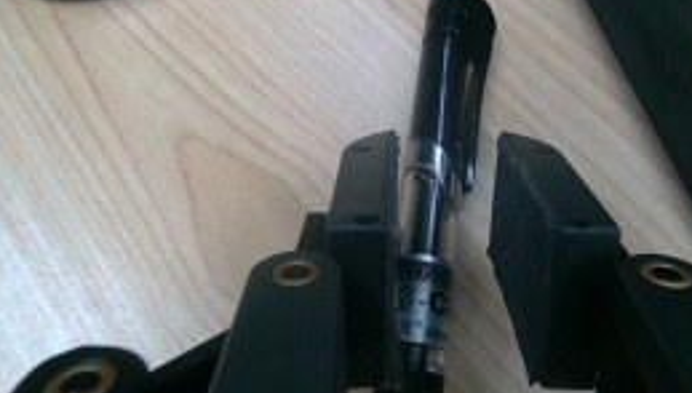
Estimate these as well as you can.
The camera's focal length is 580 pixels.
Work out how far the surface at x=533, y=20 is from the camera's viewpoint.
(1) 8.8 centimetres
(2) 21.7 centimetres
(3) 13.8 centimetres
3
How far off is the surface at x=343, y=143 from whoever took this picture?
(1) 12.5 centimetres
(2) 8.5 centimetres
1
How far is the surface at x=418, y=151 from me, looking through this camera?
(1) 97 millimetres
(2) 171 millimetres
1
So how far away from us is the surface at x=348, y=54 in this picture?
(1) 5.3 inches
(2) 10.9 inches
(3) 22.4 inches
1
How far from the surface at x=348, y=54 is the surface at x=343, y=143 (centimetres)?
2.3 centimetres
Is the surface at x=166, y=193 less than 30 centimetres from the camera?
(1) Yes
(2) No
1
